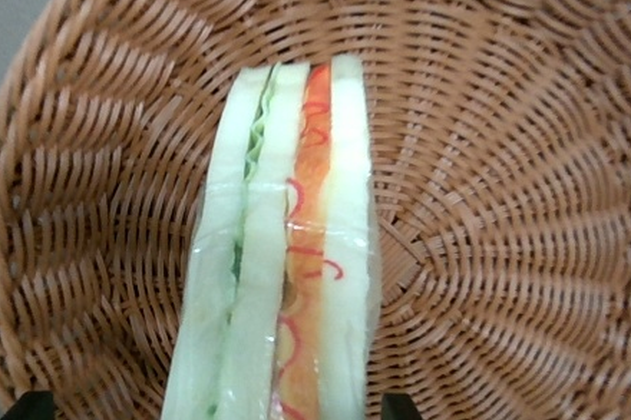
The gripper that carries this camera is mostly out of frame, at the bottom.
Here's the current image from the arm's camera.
> How far would my fingertips travel in a straight line to get to the sandwich at (x=274, y=304)? In inches, please.
1.6 inches.
> I need the distance between the fingertips and the basket at (x=518, y=159). In inches, please.
5.7 inches.
